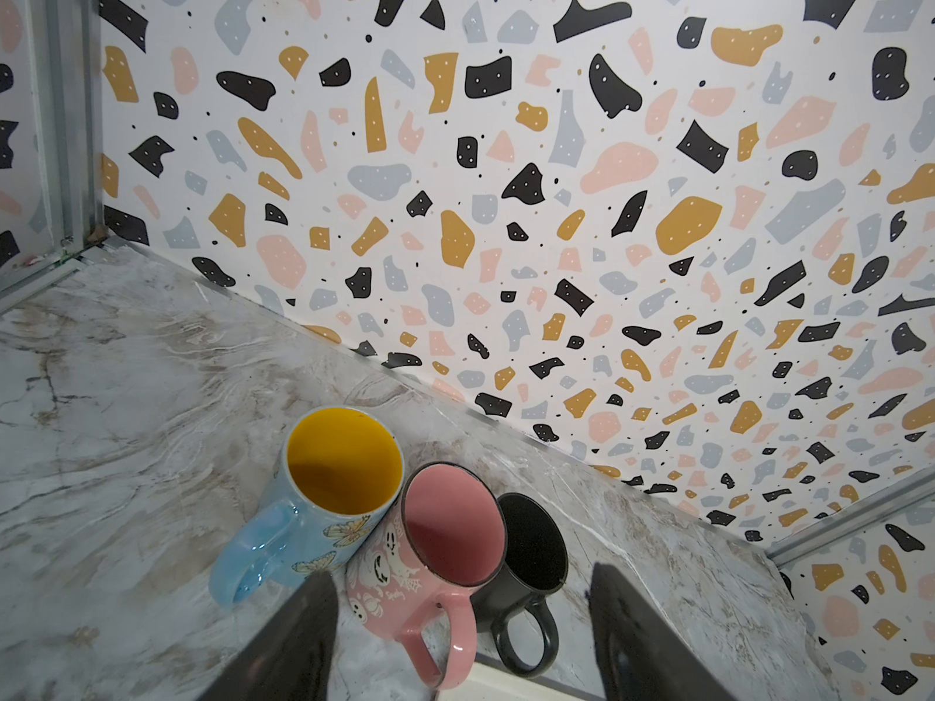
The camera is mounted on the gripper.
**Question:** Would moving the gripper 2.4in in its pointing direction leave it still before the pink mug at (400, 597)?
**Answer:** yes

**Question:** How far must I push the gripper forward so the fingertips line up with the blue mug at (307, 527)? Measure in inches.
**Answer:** 4.7

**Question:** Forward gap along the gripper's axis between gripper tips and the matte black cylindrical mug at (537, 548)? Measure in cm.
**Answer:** 19.5

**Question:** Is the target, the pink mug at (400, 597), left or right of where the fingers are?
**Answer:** left

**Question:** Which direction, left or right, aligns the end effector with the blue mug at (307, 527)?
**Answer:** left

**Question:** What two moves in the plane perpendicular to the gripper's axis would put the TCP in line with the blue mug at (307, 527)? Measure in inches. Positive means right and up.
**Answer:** (-3.8, -4.2)

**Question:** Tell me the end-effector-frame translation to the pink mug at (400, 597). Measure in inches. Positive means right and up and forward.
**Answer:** (-1.7, -6.5, +4.5)

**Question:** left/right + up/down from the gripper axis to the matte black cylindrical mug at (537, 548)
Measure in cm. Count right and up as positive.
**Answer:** (+7.0, -21.5)

